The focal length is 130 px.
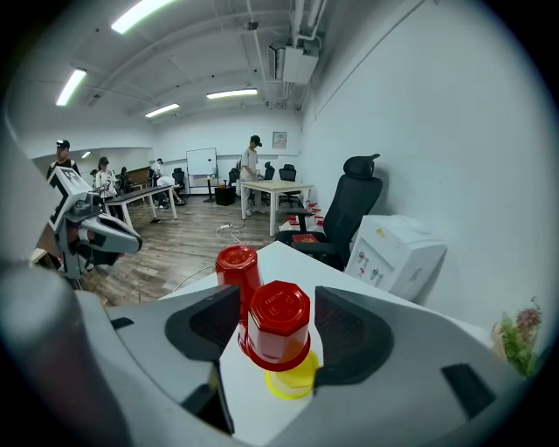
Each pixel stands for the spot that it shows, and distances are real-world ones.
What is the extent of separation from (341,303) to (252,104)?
17.600 feet

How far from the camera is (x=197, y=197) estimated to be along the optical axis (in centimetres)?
436.8

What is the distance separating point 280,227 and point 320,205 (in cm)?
95.3

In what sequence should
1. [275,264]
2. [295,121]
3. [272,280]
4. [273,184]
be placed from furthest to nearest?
[295,121], [273,184], [275,264], [272,280]

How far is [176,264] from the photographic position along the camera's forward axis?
1.352 meters

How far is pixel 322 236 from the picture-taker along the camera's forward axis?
47.19 inches

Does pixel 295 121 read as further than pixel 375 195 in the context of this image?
Yes

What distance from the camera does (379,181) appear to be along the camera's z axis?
0.610m

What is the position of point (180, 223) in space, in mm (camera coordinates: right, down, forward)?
(-2040, 44, 2411)

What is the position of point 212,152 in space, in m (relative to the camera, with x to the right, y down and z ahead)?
(-2.270, -2.412, 4.054)

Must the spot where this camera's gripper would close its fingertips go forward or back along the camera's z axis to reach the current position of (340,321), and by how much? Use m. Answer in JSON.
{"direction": "back", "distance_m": 0.047}

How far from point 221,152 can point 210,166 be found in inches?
25.30

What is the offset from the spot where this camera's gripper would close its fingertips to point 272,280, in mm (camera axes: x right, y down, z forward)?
(-6, 95, 203)

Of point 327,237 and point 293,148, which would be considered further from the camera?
point 293,148

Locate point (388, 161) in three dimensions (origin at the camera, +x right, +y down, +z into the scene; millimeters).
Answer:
(732, -397, 676)

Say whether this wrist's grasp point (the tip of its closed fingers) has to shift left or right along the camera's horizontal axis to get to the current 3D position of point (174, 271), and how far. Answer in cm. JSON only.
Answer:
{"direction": "left", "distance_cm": 117.7}

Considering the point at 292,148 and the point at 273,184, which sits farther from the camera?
the point at 292,148

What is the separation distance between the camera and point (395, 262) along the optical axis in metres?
0.358

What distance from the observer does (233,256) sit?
14.6 centimetres

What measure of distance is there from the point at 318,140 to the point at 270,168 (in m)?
1.688

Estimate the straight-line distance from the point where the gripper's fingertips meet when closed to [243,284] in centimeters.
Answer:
4.1

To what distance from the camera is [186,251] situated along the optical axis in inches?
63.50

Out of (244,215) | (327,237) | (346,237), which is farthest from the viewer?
(244,215)

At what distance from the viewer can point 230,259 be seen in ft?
0.458

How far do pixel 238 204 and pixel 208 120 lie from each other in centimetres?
340.3

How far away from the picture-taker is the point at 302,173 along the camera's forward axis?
12.242ft

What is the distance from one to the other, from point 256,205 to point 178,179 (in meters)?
3.718
